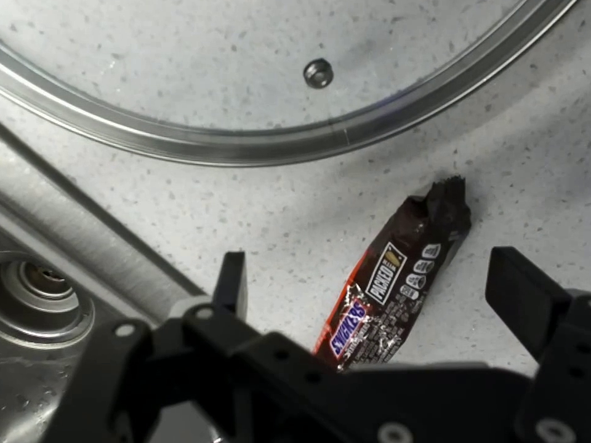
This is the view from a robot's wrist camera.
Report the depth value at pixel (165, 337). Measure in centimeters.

11.2

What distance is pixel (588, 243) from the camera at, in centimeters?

22.1

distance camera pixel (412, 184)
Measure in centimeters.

20.2

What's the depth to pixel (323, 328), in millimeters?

236

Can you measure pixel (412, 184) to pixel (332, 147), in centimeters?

4.5

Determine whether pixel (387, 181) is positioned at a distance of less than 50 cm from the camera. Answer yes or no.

Yes

